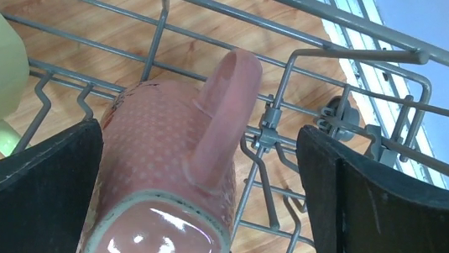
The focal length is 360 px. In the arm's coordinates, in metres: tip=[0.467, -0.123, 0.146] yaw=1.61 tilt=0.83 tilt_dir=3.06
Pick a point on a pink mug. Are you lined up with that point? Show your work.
Pink mug: pixel (159, 224)
Spot straight below the gripper: (197, 128)
Error right in the picture ~ -0.015 m
Error up in the picture ~ -0.028 m
Picture right, in the arm's axes = (cos(yaw), sin(yaw)) = (cos(1.61), sin(1.61)) = (-0.039, 0.999)
Picture up, in the arm's axes = (-sin(yaw), cos(yaw)) = (-0.999, -0.039)
Move = error right * picture right + error up * picture up = -0.015 * (-0.039, 0.999) + (-0.028) * (-0.999, -0.039) = (0.029, -0.014) m
Goal = tip + move = (0.467, -0.123) + (0.029, -0.014) = (0.496, -0.137) m
Length of the move = sqrt(0.029**2 + (-0.014)**2) = 0.032 m
Lined up (within 0.02 m)? 0.032 >= 0.02, so no
